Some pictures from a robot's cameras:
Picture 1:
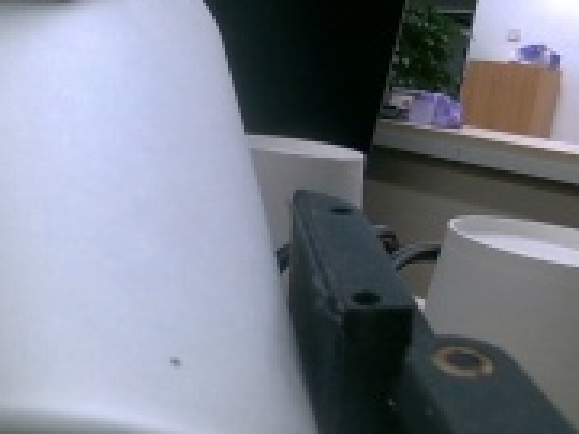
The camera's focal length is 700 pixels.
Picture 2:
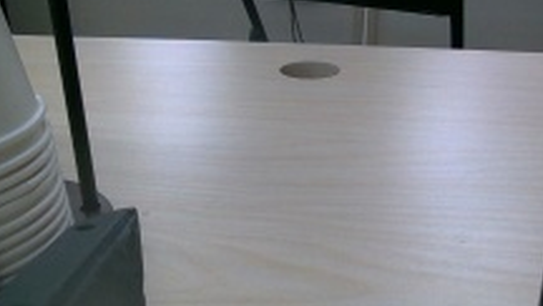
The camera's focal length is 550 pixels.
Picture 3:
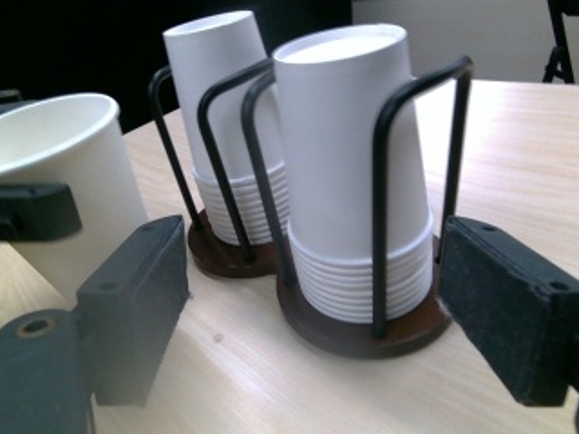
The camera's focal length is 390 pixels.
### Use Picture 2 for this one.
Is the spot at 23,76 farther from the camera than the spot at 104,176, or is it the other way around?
The spot at 104,176.

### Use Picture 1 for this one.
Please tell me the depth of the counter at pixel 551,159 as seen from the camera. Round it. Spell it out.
One hundred sixty-five centimetres.

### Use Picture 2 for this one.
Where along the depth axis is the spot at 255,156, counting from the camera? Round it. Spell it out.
Thirty-one centimetres.

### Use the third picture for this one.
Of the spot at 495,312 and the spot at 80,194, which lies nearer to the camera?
The spot at 495,312.

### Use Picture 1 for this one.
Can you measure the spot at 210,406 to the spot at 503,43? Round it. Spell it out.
Three hundred three centimetres.

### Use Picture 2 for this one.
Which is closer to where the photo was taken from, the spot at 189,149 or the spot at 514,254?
The spot at 514,254.

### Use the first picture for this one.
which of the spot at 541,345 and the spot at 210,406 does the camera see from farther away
The spot at 541,345.

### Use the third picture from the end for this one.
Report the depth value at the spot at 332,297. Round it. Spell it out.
Eight centimetres.

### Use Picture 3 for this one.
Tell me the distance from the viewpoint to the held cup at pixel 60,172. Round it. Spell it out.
Fourteen centimetres.

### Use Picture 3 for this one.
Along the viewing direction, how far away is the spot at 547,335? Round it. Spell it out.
Seven centimetres.

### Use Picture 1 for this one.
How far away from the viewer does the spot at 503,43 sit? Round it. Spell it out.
Two hundred eighty-eight centimetres.

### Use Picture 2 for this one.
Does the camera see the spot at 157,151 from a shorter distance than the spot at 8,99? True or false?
False.

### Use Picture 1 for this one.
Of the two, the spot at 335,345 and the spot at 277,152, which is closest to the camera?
The spot at 335,345.

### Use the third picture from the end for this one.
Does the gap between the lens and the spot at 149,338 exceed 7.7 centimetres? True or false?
False.

